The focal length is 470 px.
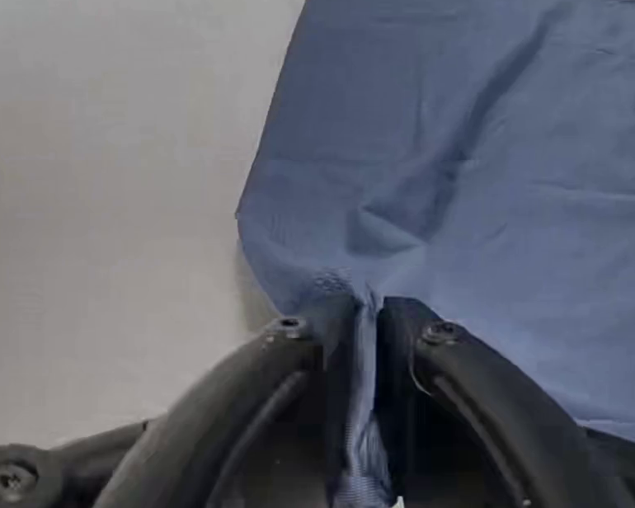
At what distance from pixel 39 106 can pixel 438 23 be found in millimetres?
291

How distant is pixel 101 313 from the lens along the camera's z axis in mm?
202

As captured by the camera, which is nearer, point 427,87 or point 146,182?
point 146,182

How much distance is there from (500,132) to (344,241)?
0.12m

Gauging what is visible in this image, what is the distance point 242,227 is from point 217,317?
47 mm

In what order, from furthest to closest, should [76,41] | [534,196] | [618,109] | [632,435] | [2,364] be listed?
[76,41]
[618,109]
[534,196]
[2,364]
[632,435]

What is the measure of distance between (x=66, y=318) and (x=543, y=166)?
10.05 inches

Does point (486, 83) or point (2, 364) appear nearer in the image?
point (2, 364)

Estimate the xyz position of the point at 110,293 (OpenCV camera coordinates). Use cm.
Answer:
(-9.4, 2.2, 20.7)

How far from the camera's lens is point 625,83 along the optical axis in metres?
0.28

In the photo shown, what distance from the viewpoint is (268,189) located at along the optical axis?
236 mm

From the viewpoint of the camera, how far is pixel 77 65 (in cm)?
28.5

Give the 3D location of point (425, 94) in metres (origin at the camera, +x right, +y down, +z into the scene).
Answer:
(0.066, -0.097, 0.270)

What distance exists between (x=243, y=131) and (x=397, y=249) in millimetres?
111

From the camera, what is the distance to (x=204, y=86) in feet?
0.90

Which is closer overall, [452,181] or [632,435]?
[632,435]

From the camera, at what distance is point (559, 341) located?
7.36 inches

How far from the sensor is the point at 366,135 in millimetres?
253

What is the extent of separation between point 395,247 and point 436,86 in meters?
0.12

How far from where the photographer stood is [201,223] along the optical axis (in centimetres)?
22.7

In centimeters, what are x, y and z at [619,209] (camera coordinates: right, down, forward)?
(16.4, -1.5, 22.2)

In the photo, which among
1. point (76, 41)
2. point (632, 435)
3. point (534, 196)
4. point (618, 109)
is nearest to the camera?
point (632, 435)

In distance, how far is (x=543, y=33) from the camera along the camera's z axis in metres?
0.31
